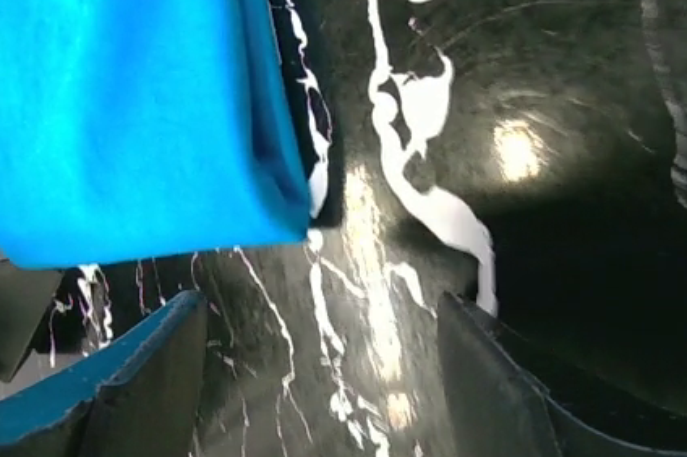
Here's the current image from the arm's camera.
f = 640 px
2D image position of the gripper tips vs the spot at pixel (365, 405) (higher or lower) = higher
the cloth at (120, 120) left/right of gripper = left
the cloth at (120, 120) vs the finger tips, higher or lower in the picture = higher
